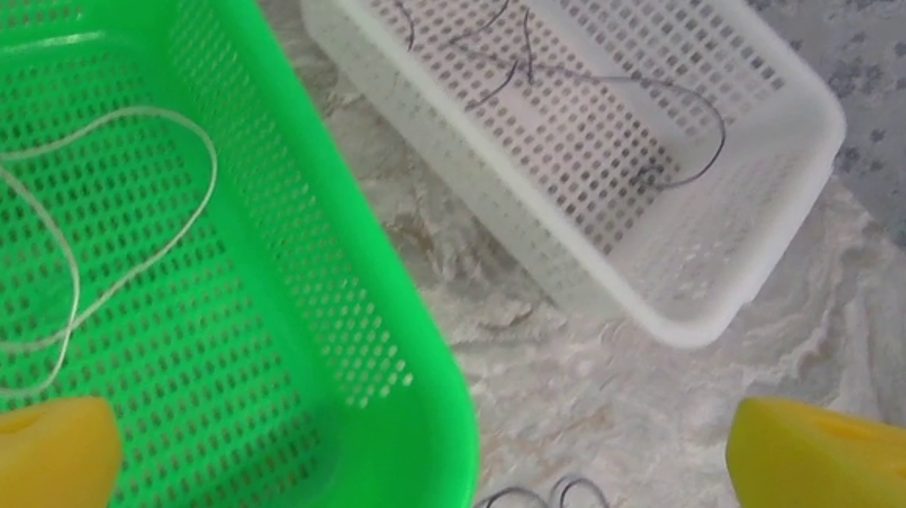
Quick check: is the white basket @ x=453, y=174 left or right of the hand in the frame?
right

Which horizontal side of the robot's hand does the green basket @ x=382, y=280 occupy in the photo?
left

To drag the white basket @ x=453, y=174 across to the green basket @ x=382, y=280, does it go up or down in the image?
down

